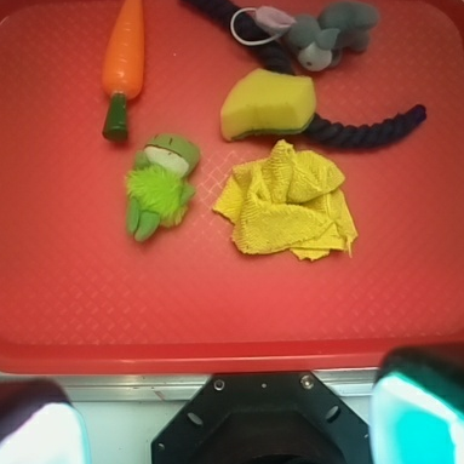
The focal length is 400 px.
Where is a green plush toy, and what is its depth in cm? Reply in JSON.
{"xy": [158, 187], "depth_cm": 25.4}
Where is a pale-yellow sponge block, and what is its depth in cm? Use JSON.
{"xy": [267, 103], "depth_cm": 24.9}
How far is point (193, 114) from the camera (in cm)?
28.9
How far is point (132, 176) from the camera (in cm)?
25.5
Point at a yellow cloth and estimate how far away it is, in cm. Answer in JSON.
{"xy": [287, 202], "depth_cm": 26.8}
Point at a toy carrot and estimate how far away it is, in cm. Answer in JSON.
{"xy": [122, 52], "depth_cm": 26.8}
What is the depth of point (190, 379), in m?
0.282
